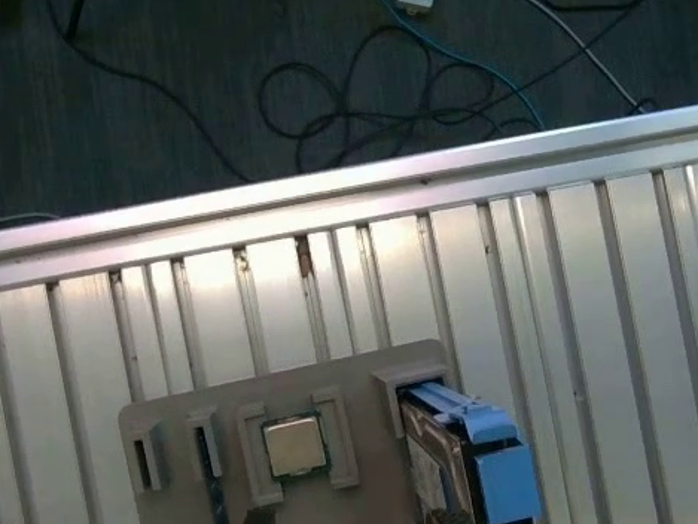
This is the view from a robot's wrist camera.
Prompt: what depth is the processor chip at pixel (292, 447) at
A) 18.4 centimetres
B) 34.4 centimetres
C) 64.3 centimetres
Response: B

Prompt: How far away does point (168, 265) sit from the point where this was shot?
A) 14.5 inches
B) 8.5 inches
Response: A

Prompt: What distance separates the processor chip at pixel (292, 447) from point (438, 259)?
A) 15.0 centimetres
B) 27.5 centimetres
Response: A

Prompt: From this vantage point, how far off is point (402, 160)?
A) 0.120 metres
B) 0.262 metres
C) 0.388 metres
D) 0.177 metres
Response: C

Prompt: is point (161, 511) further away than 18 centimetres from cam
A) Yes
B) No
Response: A

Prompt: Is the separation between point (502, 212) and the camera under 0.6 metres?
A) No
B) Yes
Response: B

